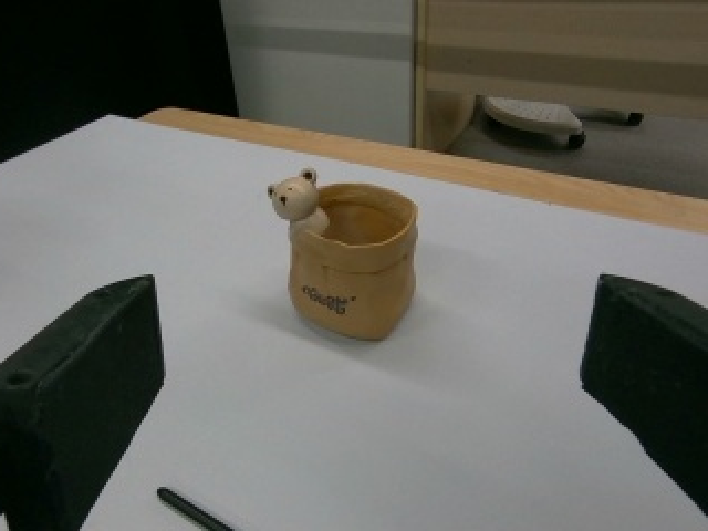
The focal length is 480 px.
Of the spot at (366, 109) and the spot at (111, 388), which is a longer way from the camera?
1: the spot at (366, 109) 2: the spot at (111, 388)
1
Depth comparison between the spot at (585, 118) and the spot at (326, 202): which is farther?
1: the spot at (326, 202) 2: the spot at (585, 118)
2
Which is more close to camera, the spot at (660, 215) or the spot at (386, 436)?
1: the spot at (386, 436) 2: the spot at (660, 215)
1
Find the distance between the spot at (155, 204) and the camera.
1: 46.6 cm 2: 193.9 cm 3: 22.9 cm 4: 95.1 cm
1
